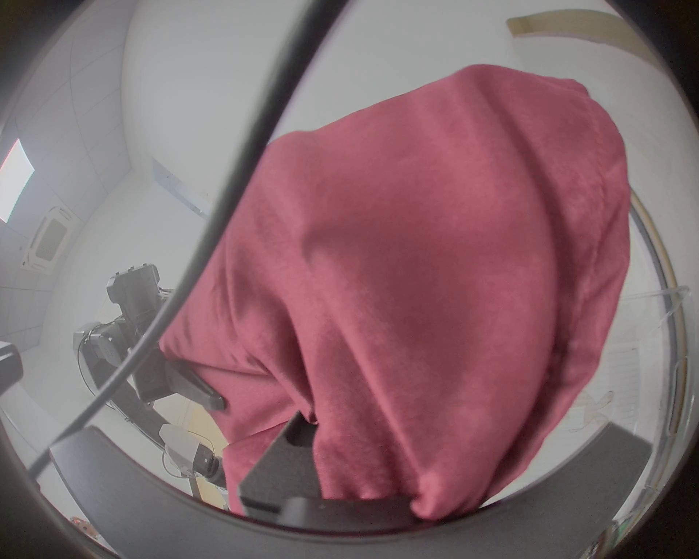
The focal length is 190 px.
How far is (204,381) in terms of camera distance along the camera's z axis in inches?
4.58
